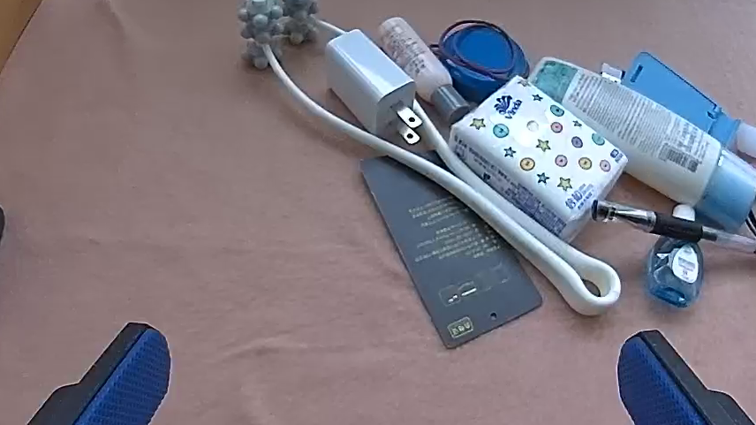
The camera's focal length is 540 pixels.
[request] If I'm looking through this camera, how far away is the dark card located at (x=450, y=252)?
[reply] 25.1 centimeters or so.
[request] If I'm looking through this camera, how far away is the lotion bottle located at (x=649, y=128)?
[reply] 27.3 centimeters or so.
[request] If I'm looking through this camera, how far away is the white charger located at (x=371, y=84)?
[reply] 26.8 centimeters or so.
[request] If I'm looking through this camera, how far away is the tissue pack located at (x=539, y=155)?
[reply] 25.6 centimeters or so.
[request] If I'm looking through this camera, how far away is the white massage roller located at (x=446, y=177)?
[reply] 26.2 centimeters or so.
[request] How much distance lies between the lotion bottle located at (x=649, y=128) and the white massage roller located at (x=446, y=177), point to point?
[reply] It comes to 11.8 centimeters.
